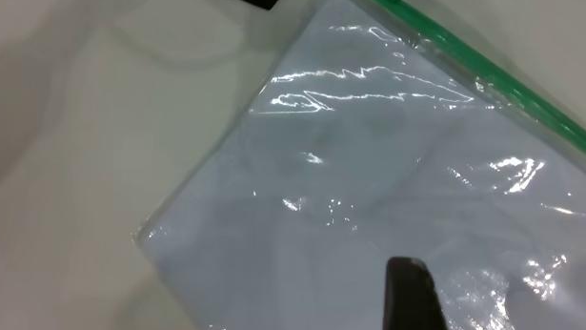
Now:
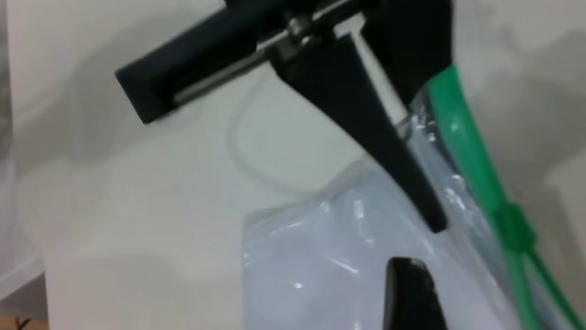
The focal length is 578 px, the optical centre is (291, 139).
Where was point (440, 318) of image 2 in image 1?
on the gripper
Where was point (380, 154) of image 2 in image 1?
moved
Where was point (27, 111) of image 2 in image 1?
out of view
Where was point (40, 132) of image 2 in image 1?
out of view
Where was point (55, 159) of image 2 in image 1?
out of view
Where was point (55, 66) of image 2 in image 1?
out of view
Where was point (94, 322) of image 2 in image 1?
out of view
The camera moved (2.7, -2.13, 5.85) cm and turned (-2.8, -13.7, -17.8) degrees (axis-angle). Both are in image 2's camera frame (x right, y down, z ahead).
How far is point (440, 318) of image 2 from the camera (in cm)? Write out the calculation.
In image 1: it moves with the camera, so can't triangulate
Depth by eye ≈ 9.6 cm
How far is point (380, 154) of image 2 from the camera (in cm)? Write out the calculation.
In image 1: it moved, so can't triangulate
Depth by eye ≈ 16.4 cm
